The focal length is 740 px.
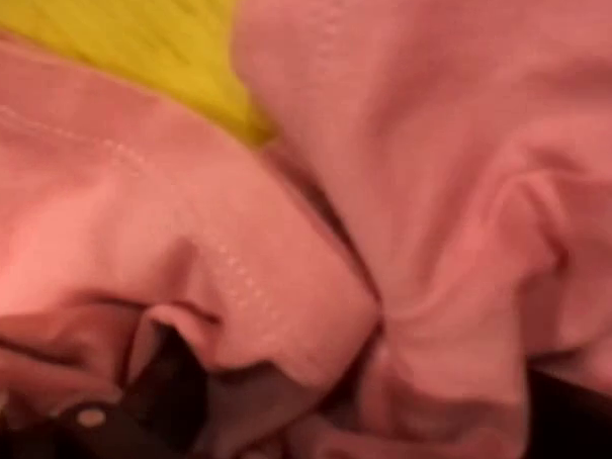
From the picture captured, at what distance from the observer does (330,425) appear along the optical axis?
14.0 cm

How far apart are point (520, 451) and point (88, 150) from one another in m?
0.095

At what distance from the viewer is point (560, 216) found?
0.396 ft

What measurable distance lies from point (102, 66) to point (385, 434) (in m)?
0.088

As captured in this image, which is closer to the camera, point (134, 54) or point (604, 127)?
point (604, 127)

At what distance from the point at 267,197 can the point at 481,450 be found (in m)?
0.056

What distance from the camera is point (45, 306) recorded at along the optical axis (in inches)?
5.61

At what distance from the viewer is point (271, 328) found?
13.0cm

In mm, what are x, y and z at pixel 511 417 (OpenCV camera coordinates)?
(33, 31, 126)

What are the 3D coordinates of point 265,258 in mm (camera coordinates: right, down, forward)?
(-7, 5, 131)

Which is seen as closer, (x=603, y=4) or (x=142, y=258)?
(x=603, y=4)

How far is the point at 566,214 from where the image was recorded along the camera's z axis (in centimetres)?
12.1

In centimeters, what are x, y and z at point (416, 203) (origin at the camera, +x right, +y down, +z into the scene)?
(1.8, -0.4, 12.6)

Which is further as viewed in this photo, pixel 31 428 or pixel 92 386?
pixel 92 386

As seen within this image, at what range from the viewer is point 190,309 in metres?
0.138

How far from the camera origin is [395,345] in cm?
13.0

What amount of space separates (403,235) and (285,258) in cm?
2.0

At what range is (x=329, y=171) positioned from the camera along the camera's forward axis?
0.127 metres

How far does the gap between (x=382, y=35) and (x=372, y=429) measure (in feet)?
0.225

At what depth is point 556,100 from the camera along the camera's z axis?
0.120 m

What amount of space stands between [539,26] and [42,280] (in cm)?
9.8
